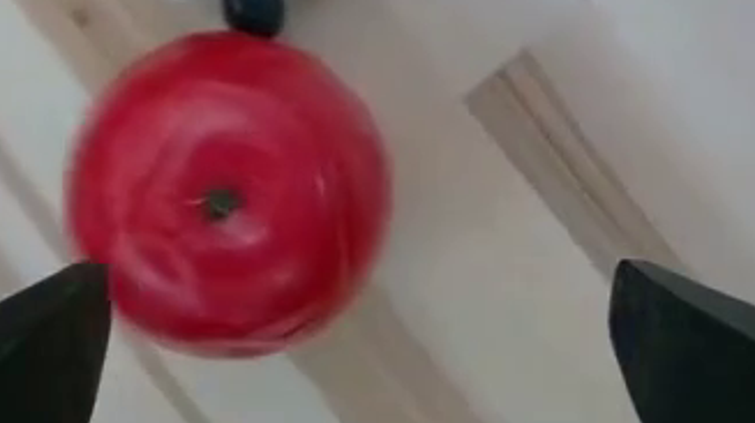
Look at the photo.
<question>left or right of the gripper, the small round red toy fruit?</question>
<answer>left</answer>
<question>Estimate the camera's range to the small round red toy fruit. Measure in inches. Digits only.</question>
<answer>5.7</answer>
